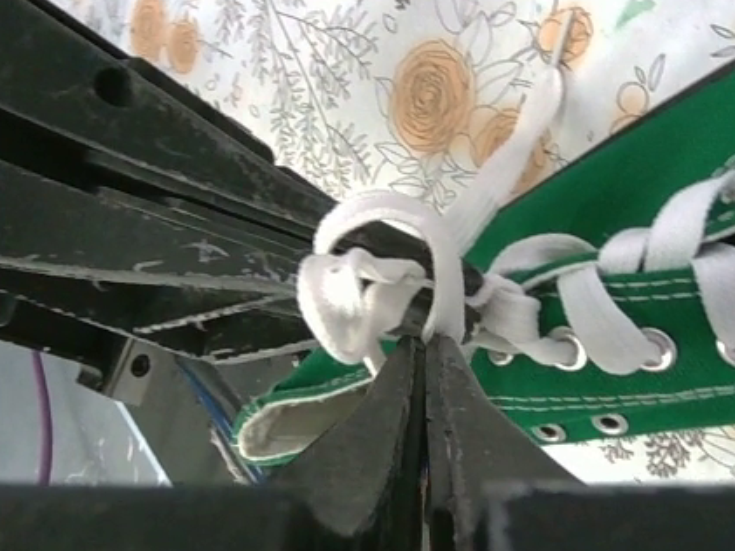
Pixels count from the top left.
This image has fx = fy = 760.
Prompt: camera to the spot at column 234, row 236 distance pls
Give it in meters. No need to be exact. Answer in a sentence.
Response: I'd estimate 0.15 m.

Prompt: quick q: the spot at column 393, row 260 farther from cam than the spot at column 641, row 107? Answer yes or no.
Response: no

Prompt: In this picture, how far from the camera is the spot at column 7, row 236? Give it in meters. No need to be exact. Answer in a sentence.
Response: It's roughly 0.14 m from the lens.

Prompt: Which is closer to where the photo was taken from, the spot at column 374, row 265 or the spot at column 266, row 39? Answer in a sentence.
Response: The spot at column 374, row 265 sits closer.

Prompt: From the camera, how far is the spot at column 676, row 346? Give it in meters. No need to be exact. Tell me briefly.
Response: Roughly 0.14 m from the viewpoint.

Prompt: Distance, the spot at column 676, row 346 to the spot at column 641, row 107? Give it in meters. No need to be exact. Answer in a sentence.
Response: I get 0.09 m.

